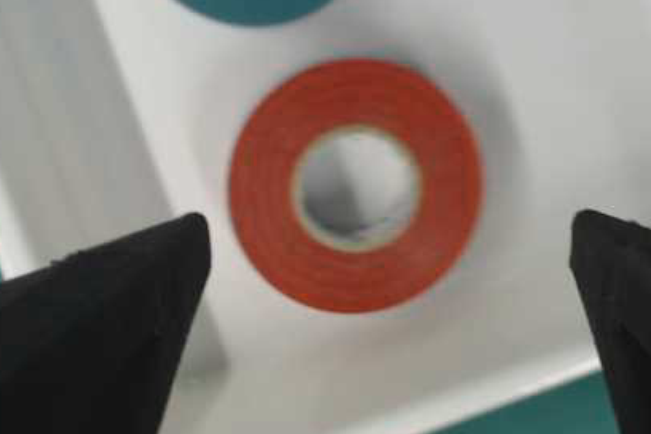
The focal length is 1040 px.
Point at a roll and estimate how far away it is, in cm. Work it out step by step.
Position in the image: (334, 262)
Edges: (264, 277), (444, 96)
Apparent size = √((444 − 264)² + (277 − 96)²) = 255 px
Physical size ≈ 7.3 cm
Depth = focal length × physical size / apparent size = 1040 × 7.3 / 255 = 29.8 cm
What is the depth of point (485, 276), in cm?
32.6
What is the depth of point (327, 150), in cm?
30.7
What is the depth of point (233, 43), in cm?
30.5
